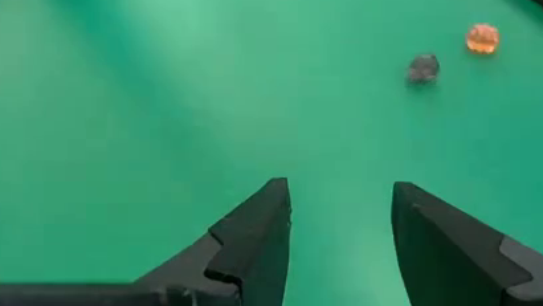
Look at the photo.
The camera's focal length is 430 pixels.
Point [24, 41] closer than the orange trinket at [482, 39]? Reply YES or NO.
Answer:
NO
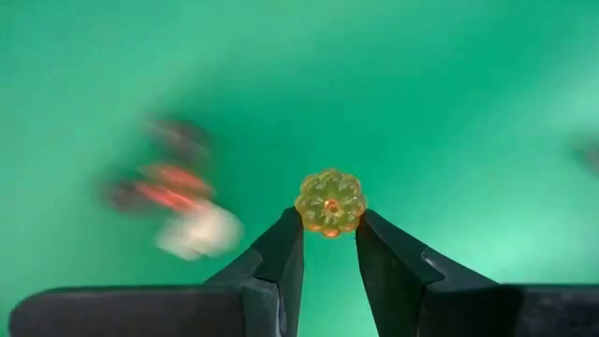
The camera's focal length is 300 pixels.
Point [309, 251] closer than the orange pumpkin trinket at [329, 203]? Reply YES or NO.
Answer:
NO
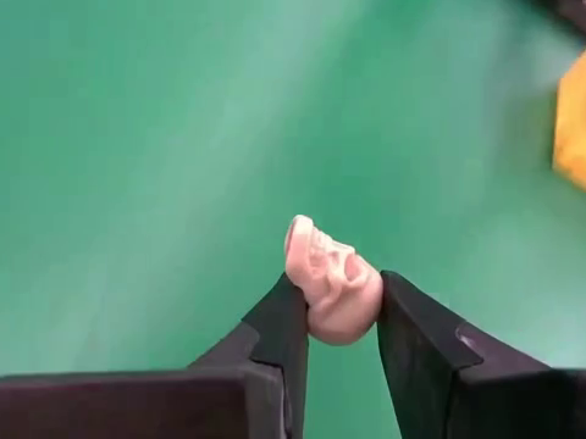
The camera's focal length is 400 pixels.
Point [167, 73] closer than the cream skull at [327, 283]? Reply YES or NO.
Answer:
NO
